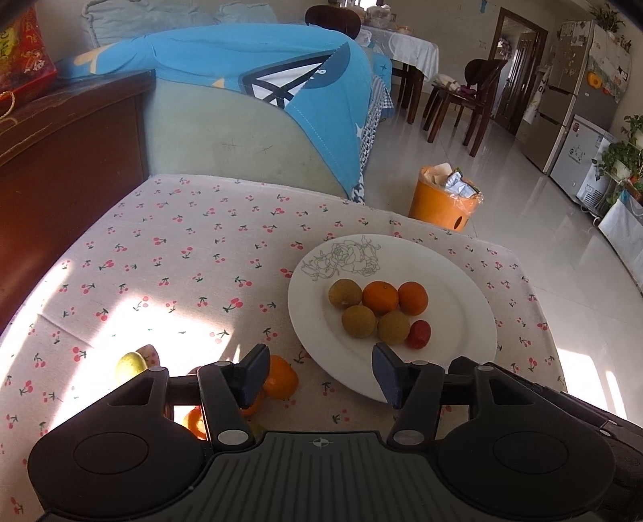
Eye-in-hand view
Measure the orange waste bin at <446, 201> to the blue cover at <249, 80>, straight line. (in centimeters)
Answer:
Around 60.0 cm.
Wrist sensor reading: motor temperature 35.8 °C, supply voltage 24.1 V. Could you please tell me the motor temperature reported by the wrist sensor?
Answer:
The motor temperature is 35.8 °C.
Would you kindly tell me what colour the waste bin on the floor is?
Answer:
Orange
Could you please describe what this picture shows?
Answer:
A black gripper is over a table with a floral cloth, where small round fruits sit on and beside a white plate, with a sofa, a bin, chairs and a fridge in the room behind.
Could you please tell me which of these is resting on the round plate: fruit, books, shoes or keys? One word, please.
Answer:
Fruit
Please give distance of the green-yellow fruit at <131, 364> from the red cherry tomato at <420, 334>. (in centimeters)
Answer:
Best guess: 23.0 cm.
